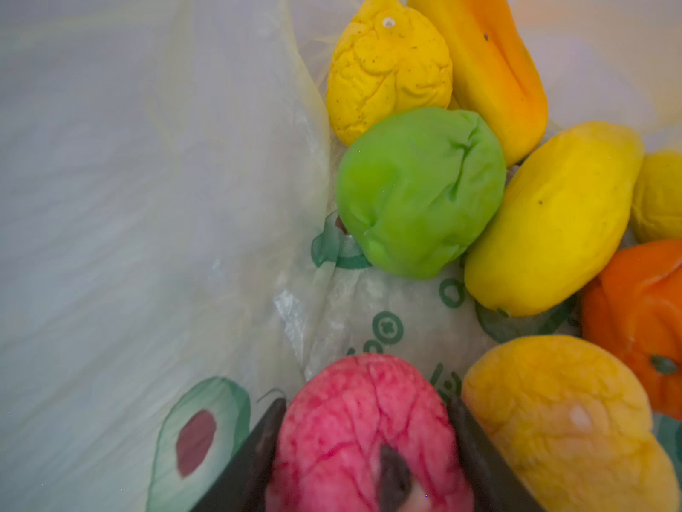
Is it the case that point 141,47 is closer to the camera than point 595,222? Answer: no
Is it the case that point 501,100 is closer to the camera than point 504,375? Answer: no
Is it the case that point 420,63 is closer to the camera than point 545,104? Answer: yes
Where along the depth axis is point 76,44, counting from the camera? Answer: approx. 0.21 m
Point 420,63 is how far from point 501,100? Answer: approx. 0.05 m
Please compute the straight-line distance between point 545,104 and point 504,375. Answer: approx. 0.15 m
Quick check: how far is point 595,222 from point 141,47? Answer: approx. 0.29 m
